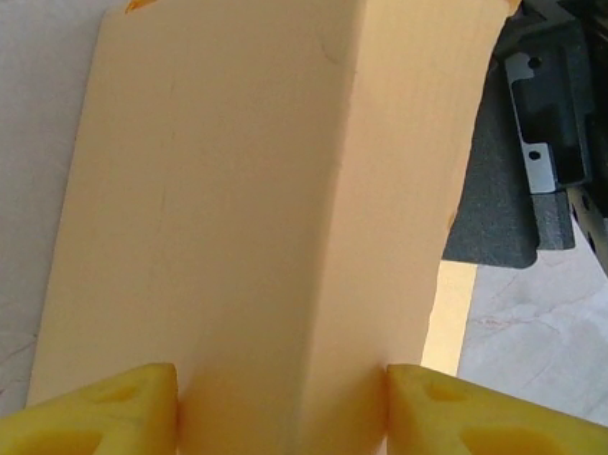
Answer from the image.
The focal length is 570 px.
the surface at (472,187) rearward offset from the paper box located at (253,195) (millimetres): 68
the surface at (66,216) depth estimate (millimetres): 144
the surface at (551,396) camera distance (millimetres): 334
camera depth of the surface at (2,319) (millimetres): 146
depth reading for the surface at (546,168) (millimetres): 152
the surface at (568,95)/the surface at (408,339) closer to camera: surface at (408,339)
